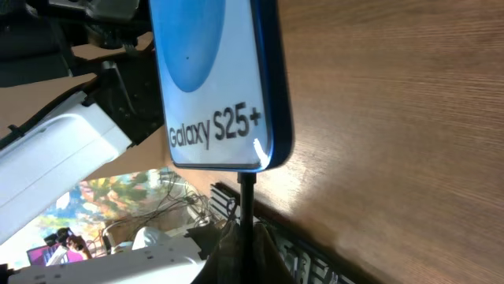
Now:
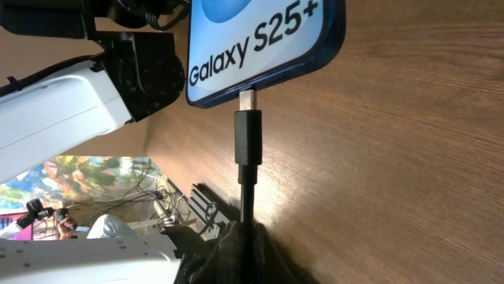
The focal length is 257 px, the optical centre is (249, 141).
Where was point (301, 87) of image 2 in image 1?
[290, 70]
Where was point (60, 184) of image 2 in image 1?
[99, 207]
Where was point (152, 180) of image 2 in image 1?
[181, 187]
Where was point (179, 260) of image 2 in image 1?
[204, 262]
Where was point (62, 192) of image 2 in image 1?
[102, 213]
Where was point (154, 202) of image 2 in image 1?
[187, 207]
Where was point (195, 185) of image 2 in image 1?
[213, 185]
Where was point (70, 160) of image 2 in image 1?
[103, 183]
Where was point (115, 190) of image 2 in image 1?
[149, 203]
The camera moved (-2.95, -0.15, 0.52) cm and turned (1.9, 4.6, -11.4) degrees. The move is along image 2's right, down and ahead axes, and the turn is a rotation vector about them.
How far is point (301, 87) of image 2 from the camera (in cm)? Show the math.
In image 1: (290, 70)
Lens distortion: small
Without the rotation = (290, 70) rotated by (-1.9, -4.6, 11.4) degrees = (281, 87)
Shift in x = 281 - 301 = -20 px
Pixels from centre = 281 - 249 = 32 px
Depth = (focal length · move right - pixels from centre · move ahead) / shift = (257 · (-2.95) - 32 · 0.52) / (-20) = (-758.15 - 16.64) / (-20) = -774.79 / (-20) = 38.7 cm
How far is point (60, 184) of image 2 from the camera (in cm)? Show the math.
In image 1: (99, 207)
Lens distortion: small
Without the rotation = (99, 207) rotated by (-1.9, -4.6, 11.4) degrees = (57, 185)
Shift in x = 57 - 60 = -3 px, too small to triangulate
Estimated depth ≈ 232.4 cm
